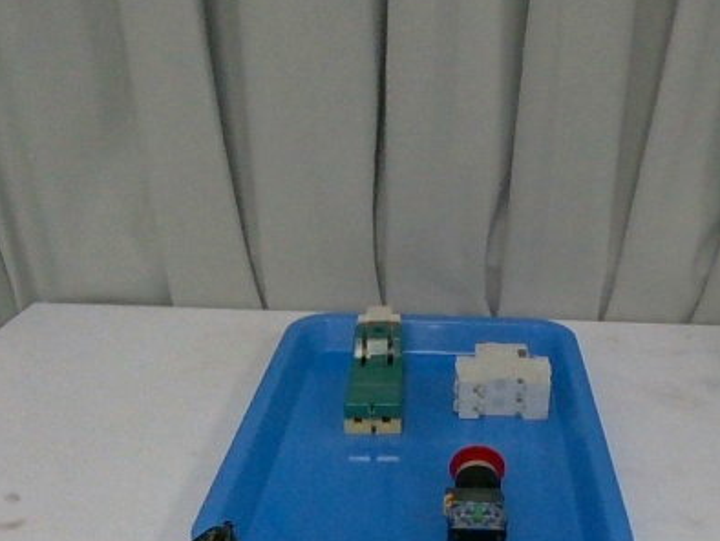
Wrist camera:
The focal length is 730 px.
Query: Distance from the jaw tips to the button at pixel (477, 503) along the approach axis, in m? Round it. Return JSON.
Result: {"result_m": 0.28}
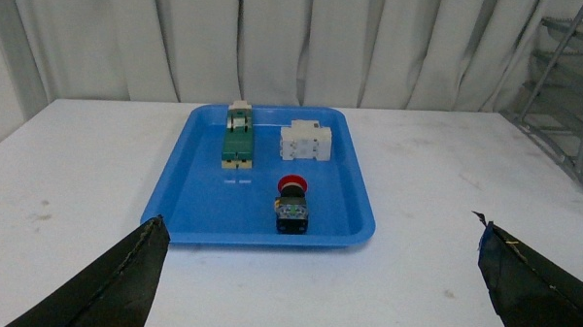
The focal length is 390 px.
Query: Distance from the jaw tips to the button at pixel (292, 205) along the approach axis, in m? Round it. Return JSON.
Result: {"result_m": 0.28}
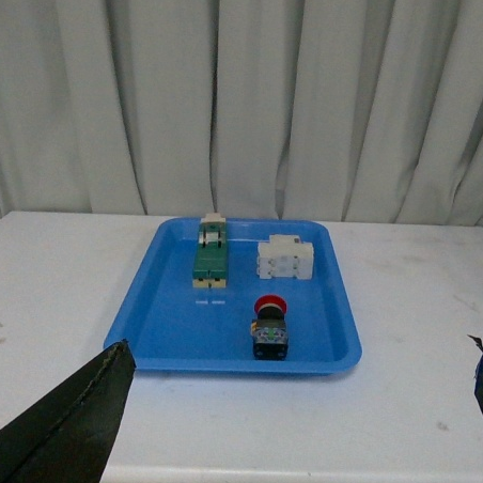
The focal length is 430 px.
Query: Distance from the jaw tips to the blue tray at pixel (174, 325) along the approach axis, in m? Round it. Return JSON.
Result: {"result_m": 0.32}
